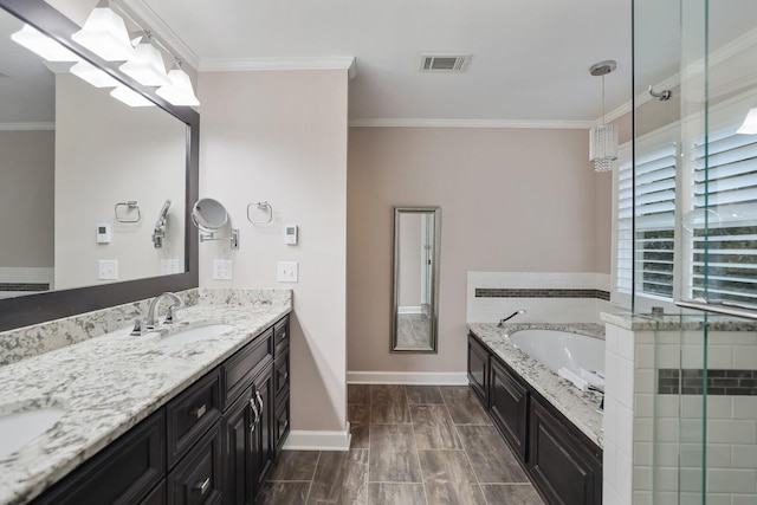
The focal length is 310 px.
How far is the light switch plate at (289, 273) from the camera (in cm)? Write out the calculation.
Endpoints: (276, 271), (298, 271)
Actual size ≈ 14.8 cm
Size in the image = 298 − 276 = 22 px
Depth = focal length × actual size / size in the image = 310 × 14.8 / 22 = 208.5 cm
